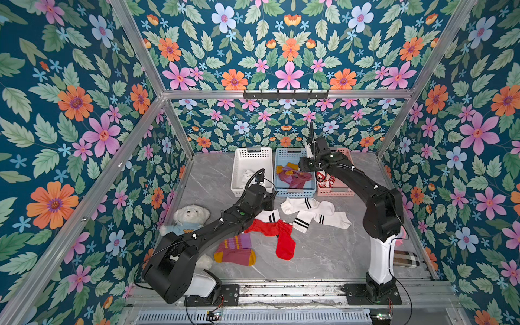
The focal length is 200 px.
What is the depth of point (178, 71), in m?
0.88
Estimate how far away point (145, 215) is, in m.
0.86
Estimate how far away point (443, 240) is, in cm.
81.0
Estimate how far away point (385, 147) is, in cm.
120.3
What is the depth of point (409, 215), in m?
1.01
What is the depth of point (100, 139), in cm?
64.3
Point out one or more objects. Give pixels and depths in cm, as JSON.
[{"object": "black hook rail", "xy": [277, 96], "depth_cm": 93.5}, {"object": "white sock", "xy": [326, 215], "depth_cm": 96.6}, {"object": "white sock black stripes", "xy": [291, 205], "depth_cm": 99.8}]
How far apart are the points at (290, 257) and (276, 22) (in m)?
0.93
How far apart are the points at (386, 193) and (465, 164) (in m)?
0.43
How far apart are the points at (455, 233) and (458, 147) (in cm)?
33.1
